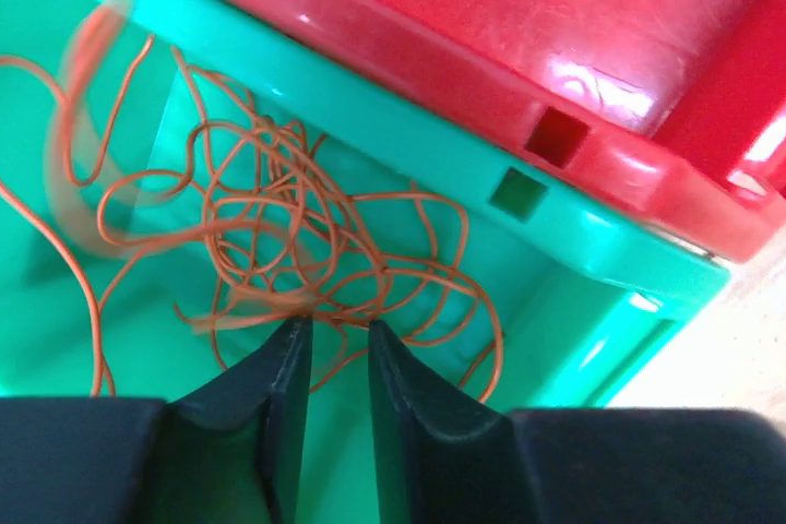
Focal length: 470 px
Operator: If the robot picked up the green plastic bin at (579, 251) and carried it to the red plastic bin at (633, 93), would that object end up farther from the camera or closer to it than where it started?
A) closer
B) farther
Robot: B
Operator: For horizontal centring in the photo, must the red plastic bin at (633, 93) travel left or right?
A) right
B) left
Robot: B
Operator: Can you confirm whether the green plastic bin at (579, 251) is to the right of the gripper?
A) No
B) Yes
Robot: B
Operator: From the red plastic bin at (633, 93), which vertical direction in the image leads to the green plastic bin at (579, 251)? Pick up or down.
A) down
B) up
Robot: A
